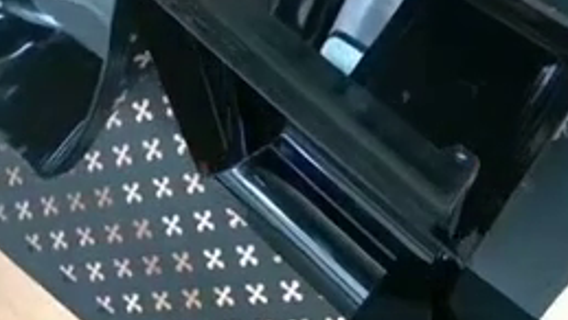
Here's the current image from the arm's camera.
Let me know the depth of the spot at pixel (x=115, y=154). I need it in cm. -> 21.1
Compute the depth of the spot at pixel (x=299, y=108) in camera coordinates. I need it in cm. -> 10.7
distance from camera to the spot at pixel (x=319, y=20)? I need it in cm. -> 16.1
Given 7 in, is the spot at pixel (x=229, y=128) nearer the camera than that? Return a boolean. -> True
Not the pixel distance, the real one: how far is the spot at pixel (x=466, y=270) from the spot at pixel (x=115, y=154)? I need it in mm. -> 136
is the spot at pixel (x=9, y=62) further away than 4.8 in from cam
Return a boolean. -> True
